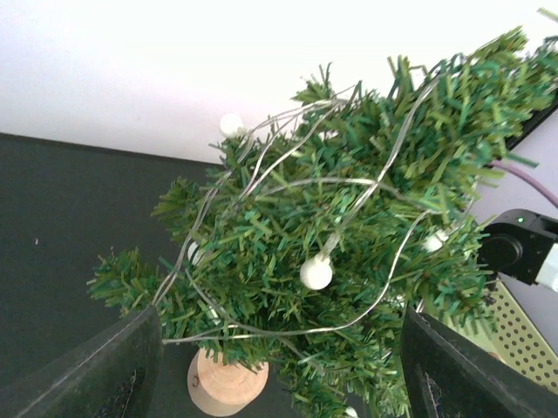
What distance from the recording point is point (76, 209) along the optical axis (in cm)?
47.4

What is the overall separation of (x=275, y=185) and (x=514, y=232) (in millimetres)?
328

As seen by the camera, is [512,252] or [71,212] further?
[71,212]

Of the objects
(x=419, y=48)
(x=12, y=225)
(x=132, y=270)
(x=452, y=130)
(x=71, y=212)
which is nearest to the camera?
(x=452, y=130)

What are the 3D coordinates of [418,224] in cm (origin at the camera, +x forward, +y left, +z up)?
(17.0, -6.9, -0.6)

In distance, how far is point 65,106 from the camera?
52.2 cm

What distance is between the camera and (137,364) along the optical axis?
0.081 m

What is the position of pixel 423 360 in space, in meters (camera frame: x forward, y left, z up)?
(0.081, -0.034, -0.036)

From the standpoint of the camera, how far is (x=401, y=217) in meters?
0.171

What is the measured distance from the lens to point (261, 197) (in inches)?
5.49

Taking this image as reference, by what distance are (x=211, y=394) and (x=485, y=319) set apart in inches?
11.35

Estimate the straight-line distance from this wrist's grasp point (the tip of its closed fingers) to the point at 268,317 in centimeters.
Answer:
8.7

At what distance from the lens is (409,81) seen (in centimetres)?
16.1

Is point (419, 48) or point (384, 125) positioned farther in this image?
point (419, 48)

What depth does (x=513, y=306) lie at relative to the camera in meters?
0.607

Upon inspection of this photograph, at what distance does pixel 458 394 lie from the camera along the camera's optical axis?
0.216ft

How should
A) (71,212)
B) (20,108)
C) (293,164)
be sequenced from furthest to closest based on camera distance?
(20,108) → (71,212) → (293,164)

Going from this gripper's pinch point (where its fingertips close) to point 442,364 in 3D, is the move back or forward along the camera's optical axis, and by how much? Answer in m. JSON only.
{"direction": "back", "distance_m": 0.024}

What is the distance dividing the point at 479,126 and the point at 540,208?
33.03 inches

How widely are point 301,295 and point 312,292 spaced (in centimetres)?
1.7

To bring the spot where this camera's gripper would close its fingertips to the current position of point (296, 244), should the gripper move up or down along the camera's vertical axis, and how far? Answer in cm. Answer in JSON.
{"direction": "up", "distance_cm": 1.8}

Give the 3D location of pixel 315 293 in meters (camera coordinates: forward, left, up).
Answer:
(0.202, -0.021, -0.049)

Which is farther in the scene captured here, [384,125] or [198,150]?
[198,150]

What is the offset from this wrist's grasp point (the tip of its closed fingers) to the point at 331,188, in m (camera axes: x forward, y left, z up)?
(0.041, -0.020, 0.042)

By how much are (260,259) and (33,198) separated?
17.30 inches

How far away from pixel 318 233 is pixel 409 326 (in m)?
0.069

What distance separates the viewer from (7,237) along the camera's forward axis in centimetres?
41.2
